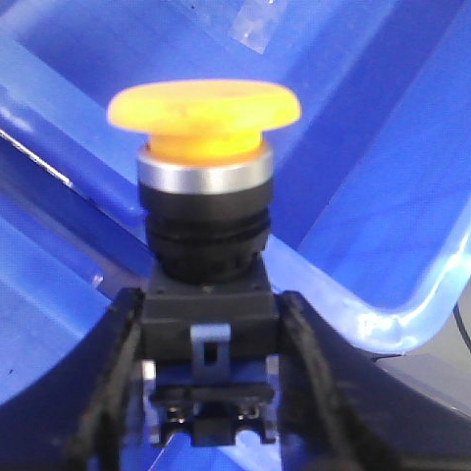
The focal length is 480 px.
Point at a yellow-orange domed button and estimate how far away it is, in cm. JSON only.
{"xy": [199, 122], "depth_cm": 9.0}
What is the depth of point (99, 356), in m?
0.09
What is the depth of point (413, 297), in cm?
17.6
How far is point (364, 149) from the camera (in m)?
0.37
